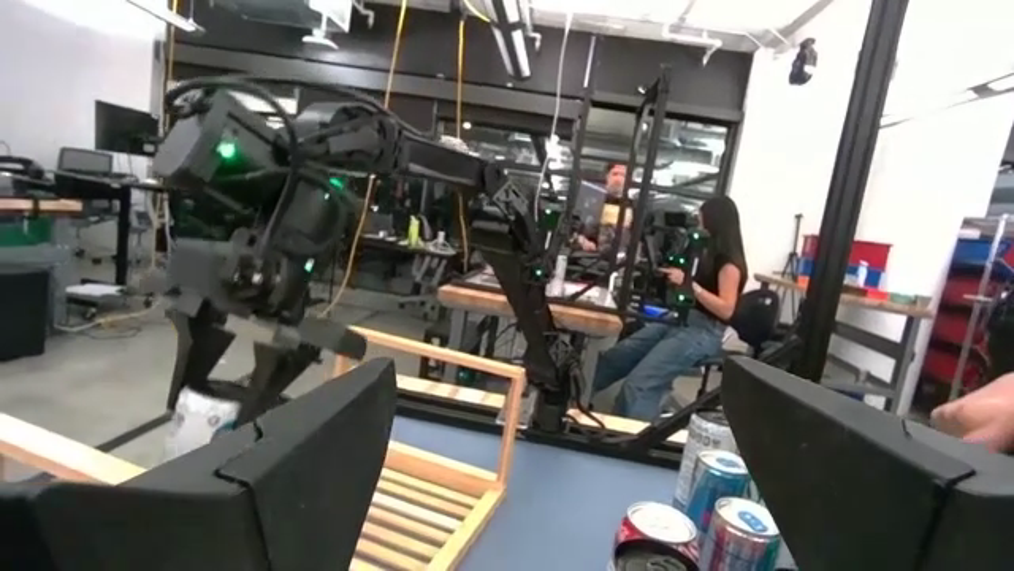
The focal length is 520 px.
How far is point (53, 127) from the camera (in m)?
2.809
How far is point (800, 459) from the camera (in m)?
0.082
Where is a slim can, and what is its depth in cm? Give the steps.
Position in the image: (720, 470)
Endpoints: (695, 486), (741, 496)
Size in pixels = sqrt((741 - 695)**2 + (496 - 486)**2) = 47 px
Actual size ~ 4.2 cm
Depth = focal length * actual size / size in pixels = 520 * 4.2 / 47 = 46.5 cm
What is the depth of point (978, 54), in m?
2.821
